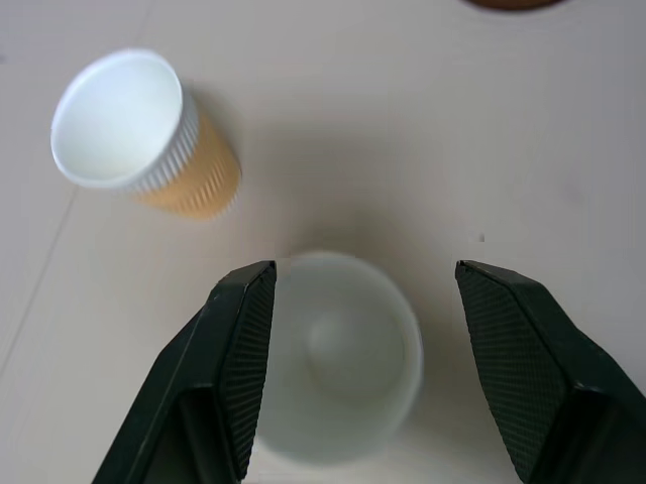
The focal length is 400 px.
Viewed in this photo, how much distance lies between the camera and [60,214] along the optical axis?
0.993ft

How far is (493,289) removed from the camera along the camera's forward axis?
8.2 centimetres

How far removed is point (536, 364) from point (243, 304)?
0.052 metres

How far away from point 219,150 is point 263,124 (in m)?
0.055

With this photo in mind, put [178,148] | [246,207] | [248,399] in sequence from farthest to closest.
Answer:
[246,207] → [178,148] → [248,399]

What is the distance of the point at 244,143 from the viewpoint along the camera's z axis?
0.271 metres

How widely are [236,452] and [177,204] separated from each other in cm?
17.9

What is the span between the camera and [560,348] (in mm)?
63

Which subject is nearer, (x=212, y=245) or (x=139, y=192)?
(x=139, y=192)

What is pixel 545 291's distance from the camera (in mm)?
76

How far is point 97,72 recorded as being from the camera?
0.670 ft

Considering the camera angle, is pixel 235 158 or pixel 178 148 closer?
pixel 178 148

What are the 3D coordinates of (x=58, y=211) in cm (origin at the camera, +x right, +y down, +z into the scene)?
(-20.5, -2.5, 30.4)

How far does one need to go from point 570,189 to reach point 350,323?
140 millimetres

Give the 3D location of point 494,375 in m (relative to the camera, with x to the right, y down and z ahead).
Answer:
(0.035, 0.027, 0.082)

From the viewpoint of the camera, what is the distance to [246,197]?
26.2 centimetres

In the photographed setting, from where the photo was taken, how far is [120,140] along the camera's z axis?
0.216 meters

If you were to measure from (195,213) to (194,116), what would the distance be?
6.6 cm

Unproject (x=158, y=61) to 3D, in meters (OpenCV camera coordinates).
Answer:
(-0.081, -0.091, 0.196)

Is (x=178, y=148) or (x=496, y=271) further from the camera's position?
(x=178, y=148)

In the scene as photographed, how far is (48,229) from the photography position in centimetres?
30.3

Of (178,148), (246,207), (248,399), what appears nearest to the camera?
(248,399)

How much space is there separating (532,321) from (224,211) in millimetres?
221
